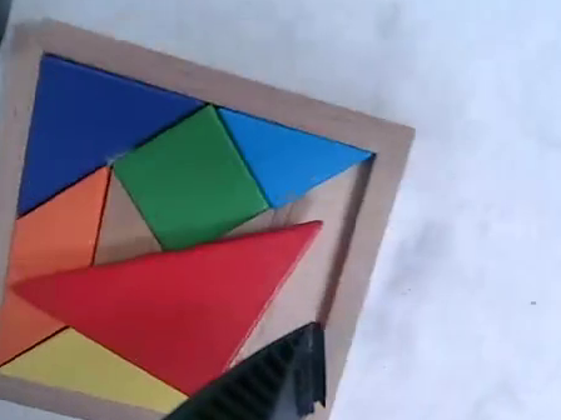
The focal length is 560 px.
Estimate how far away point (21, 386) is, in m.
0.182
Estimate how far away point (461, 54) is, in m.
0.168
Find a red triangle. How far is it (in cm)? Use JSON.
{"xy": [175, 313], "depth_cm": 17.4}
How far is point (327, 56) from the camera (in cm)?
16.7
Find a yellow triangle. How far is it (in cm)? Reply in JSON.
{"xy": [73, 363], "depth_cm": 17.9}
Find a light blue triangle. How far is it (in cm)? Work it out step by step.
Location: (289, 160)
Edges: (273, 206), (296, 130)
Size in the image = sqrt((296 - 273)^2 + (206 - 130)^2) = 79 px
Real size ≈ 2.3 cm
Distance = focal length * real size / size in the image = 560 * 2.3 / 79 = 16.3 cm
